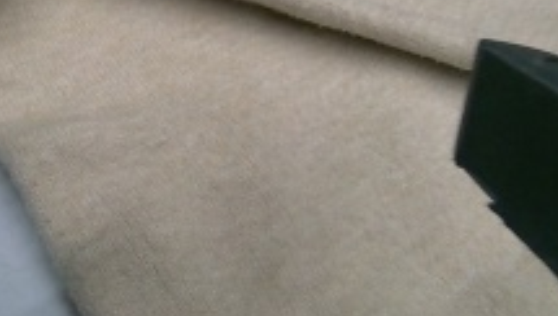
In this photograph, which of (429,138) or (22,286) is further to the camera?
(429,138)

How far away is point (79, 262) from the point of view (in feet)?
0.378

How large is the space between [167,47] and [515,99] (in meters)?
0.104

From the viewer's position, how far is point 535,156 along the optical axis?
0.067 metres

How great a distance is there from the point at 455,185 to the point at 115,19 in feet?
0.328

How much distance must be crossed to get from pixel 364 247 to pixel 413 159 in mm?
30

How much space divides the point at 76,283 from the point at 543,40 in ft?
0.502

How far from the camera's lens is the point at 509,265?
0.141m

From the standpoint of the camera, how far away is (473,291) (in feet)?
0.443

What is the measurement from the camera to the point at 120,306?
0.113 meters

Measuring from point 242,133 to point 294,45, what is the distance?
0.036m

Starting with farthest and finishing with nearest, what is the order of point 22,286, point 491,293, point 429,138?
point 429,138, point 491,293, point 22,286

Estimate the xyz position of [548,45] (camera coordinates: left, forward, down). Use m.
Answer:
(-0.080, 0.182, -0.035)

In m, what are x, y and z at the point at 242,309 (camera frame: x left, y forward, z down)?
(0.008, 0.119, 0.031)

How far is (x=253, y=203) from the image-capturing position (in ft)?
0.436

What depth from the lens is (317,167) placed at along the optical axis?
143 mm

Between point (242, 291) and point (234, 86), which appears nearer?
point (242, 291)

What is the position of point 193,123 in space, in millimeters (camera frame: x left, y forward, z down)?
(22, 141, -9)

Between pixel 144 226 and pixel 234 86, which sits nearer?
pixel 144 226

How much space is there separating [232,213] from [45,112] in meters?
0.052

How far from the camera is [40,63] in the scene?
0.138 metres

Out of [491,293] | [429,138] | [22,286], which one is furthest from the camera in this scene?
[429,138]

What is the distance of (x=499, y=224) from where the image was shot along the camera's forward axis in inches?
5.76
